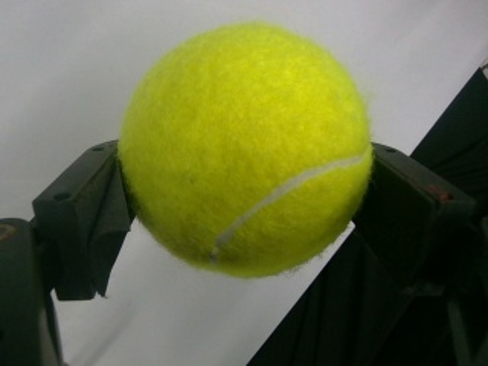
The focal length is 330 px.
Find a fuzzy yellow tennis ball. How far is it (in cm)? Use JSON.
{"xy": [244, 148], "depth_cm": 5.8}
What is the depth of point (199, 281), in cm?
21.5
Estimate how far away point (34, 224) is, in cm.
7.6
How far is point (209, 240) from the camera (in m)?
0.067
